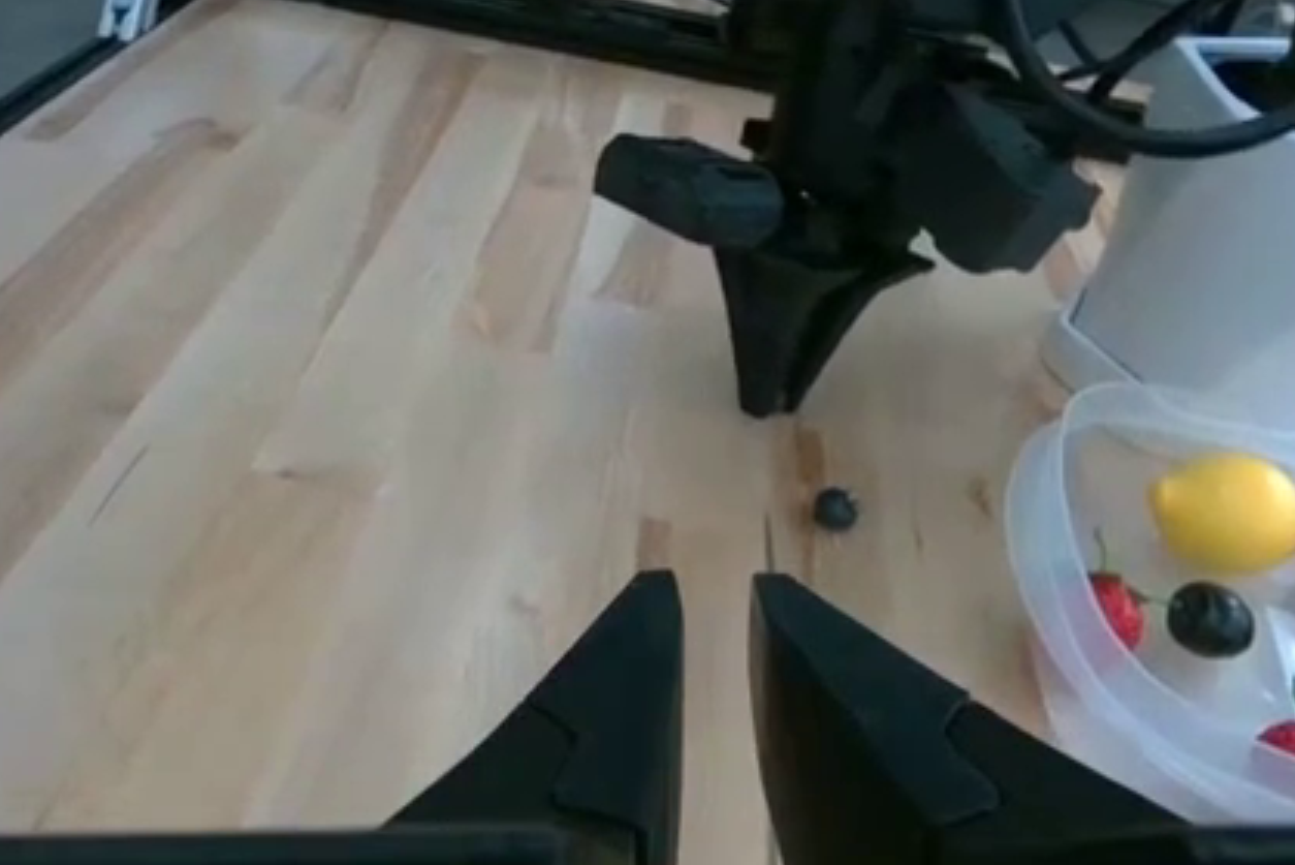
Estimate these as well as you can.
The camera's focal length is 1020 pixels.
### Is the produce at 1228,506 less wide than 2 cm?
nope

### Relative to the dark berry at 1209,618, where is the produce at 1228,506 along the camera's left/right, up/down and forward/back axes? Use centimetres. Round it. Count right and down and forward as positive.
(+3, -3, +3)

